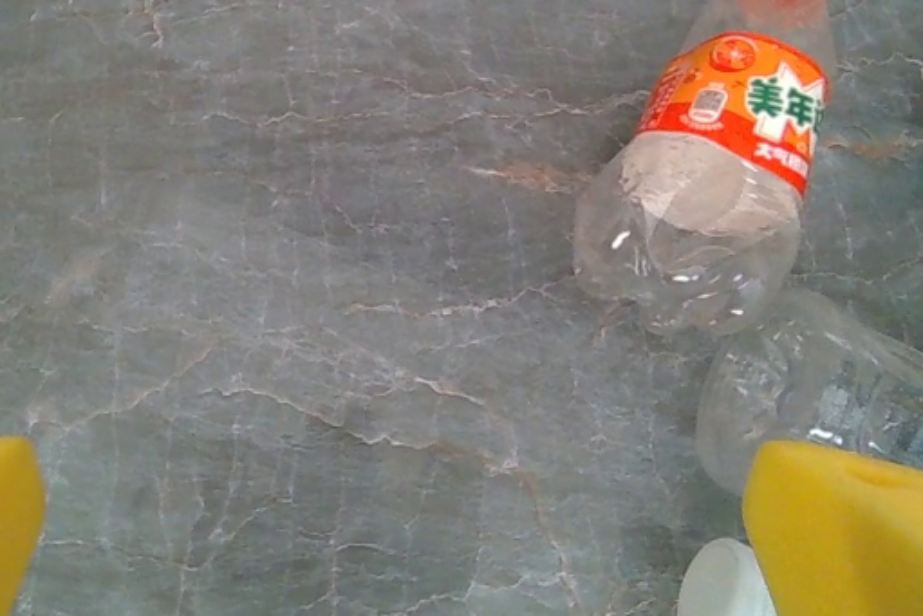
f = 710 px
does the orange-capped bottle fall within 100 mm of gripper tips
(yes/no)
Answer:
no
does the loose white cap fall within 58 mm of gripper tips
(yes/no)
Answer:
no
